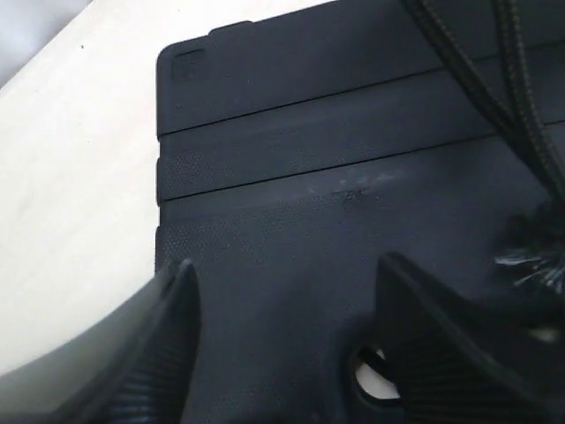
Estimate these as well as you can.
Pick the farther one: pixel (51, 168) or pixel (136, 255). Reply in plain English.
Answer: I think pixel (51, 168).
Pick the farther one: pixel (74, 331) or pixel (55, 192). Reply in plain English.
Answer: I think pixel (55, 192).
Compute the depth of pixel (79, 223) in camera coordinates. [cm] Reply in plain English.
Answer: That's 32.1 centimetres.
how far away is pixel (146, 72) from the camera in this shot
[cm] Reply in plain English.
Answer: Around 35.4 centimetres.
Distance of pixel (97, 225) from the lens, in cm? Reply in plain English.
Answer: 31.5 centimetres, roughly.
How much distance lies between pixel (74, 331) and pixel (79, 223), point to point, in cm? Reply in plain English.
Answer: Best guess: 7.7 centimetres.
